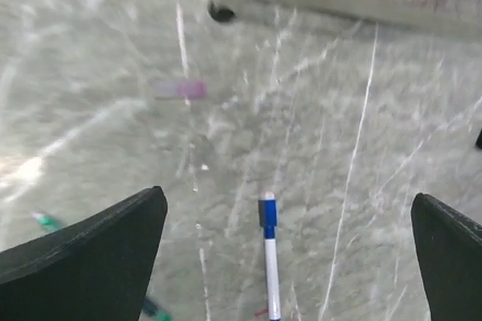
Q1. If I crop the image to keep only what lies left of the gripper, will the green pen at (47, 221) still be in the crop?
A1. Yes

Q2. Suppose a toy car drives from the green pen at (47, 221) straight to the photo's left side. Does it have to cross the middle of the photo?
A2. No

